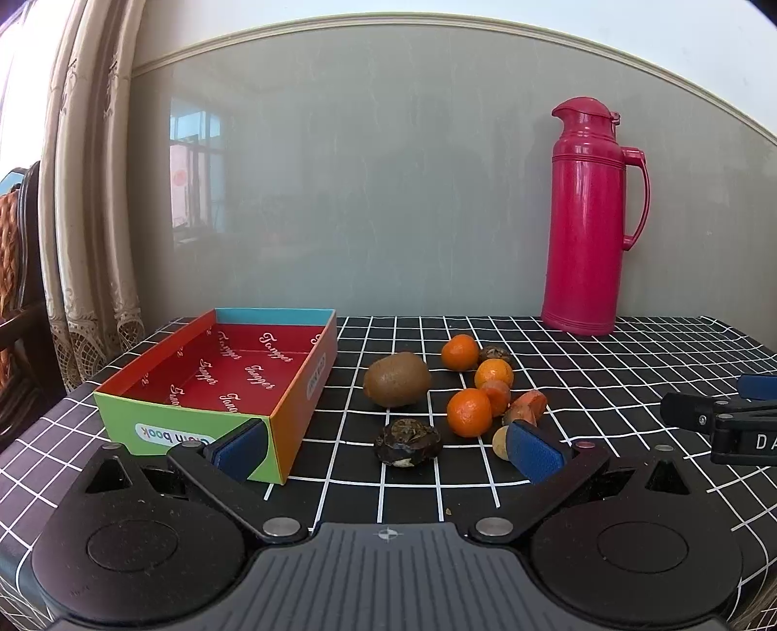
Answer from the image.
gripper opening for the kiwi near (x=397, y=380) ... 2.5 in
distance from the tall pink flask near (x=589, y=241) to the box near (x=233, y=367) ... 21.2 in
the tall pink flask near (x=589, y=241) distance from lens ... 19.3 in
